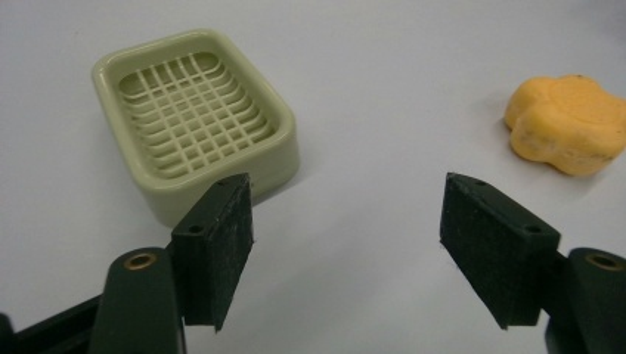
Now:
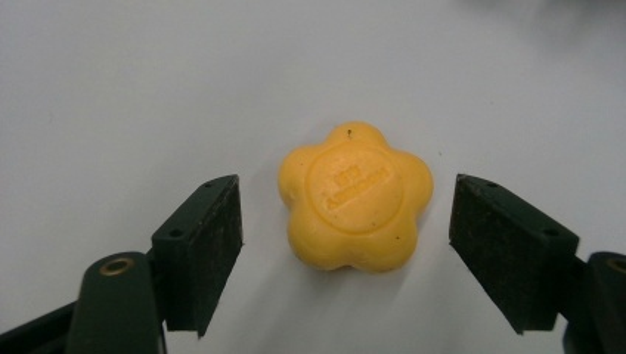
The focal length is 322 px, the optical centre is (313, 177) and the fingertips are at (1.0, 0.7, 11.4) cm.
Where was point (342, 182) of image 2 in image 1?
[575, 97]
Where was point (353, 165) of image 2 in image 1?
[583, 91]
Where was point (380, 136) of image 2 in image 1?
[598, 87]
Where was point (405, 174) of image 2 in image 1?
[620, 106]
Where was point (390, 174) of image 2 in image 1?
[610, 103]
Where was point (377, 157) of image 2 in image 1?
[598, 92]
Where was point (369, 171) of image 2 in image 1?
[594, 97]
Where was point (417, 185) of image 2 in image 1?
out of view
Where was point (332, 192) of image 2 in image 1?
[568, 99]
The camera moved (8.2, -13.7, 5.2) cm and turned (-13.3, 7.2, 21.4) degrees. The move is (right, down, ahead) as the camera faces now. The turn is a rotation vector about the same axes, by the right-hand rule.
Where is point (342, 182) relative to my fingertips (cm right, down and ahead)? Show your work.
Same point in image 1: (575, 97)
Lens distortion: small
Corrected for the turn = (575, 97) rotated by (13.3, -7.2, -21.4) degrees = (480, -66)
Parallax in y = -66 - 182 = -248 px
Pixels from centre = -66 - 177 = -243 px
Depth = (focal length × move down - pixels from centre × move ahead) / parallax = (322 × (-13.7) - (-243) × 5.2) / (-248) = (-4411.4 - (-1263.6)) / (-248) = -3147.8 / (-248) = 12.7 cm
Right of the camera = (x - centre x) × depth / focal length = (342 - 313) × 12.7 / 322 = 1.1 cm
Down from the camera = (y - centre y) × depth / focal length = (182 - 177) × 12.7 / 322 = 0.2 cm
Offset = (right, down, depth) - fingertips = (1.1, 0.2, 12.7) - (1.0, 0.7, 11.4) = (0.1, -0.5, 1.3) cm
Between the fingers? maybe
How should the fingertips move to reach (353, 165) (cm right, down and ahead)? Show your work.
Same point in image 1: (583, 91)
Lens distortion: small
Corrected for the turn = (583, 91) rotated by (13.3, -7.2, -21.4) degrees = (486, -75)
Parallax in y = -75 - 165 = -240 px
Pixels from centre = -75 - 177 = -252 px
Depth = (focal length × move down - pixels from centre × move ahead) / parallax = (322 × (-13.7) - (-252) × 5.2) / (-240) = (-4411.4 - (-1310.4)) / (-240) = -3101 / (-240) = 12.9 cm
Right of the camera = (x - centre x) × depth / focal length = (353 - 313) × 12.9 / 322 = 1.6 cm
Down from the camera = (y - centre y) × depth / focal length = (165 - 177) × 12.9 / 322 = -0.5 cm
Offset = (right, down, depth) - fingertips = (1.6, -0.5, 12.9) - (1.0, 0.7, 11.4) = (0.6, -1.2, 1.5) cm
Between the fingers? no
